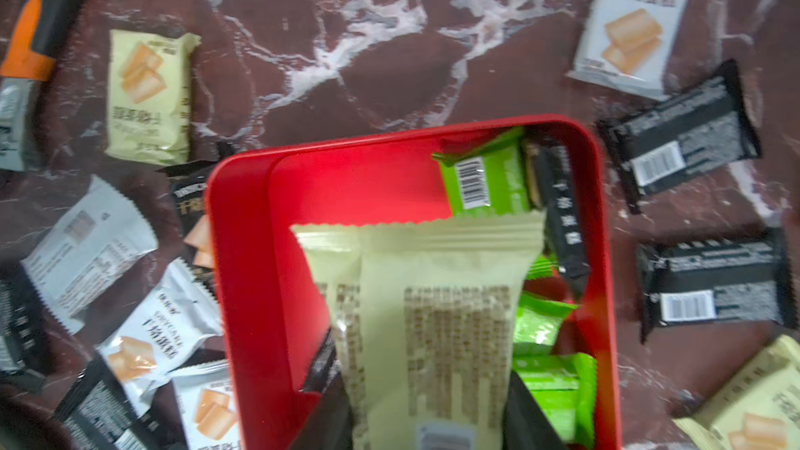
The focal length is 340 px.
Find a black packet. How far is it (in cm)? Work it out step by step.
Location: (693, 133)
Edge pixels: (616, 168), (744, 108)
Size in the image = sqrt((744 - 616)^2 + (168 - 108)^2) = 141 px
Physical size: about 7.3 cm
Depth = focal length * physical size / size in the image = 340 * 7.3 / 141 = 17.6 cm
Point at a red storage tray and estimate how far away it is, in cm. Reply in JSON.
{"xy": [369, 179], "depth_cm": 21.3}
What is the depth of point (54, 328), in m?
0.241
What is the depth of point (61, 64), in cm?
22.6
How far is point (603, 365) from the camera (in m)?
0.167
